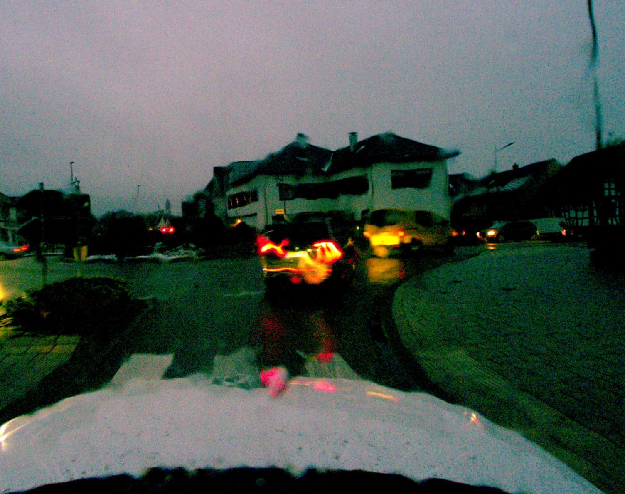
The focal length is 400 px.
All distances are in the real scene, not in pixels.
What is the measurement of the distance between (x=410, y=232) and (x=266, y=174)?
2637 cm

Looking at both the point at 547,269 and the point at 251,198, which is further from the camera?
the point at 251,198

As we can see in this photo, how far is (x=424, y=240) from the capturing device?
60.7ft

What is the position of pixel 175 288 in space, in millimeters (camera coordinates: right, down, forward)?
(-3357, 1000, 9457)

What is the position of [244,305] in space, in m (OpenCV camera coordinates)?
(-1.35, 1.12, 7.76)

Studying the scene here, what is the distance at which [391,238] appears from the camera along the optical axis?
17356mm

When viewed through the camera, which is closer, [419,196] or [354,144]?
[419,196]

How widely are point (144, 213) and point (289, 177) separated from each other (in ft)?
83.0

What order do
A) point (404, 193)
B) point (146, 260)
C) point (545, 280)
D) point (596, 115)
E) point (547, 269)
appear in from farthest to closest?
point (404, 193) → point (146, 260) → point (596, 115) → point (547, 269) → point (545, 280)

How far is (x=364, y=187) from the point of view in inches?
1577

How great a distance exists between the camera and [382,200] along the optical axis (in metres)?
38.2

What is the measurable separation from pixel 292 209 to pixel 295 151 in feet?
29.2

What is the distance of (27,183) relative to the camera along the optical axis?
5.99 meters

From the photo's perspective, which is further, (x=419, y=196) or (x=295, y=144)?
(x=295, y=144)

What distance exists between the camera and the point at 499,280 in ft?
31.0

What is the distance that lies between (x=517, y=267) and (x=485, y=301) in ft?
14.9

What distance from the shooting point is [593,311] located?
627 centimetres

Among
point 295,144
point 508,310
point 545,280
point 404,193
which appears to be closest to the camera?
point 508,310

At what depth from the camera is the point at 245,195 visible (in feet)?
154

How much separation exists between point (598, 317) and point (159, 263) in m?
13.4

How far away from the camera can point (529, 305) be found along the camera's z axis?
681 cm

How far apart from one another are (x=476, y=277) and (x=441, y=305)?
3056 mm

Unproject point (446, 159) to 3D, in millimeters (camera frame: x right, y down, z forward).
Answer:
(11943, -8084, 39571)
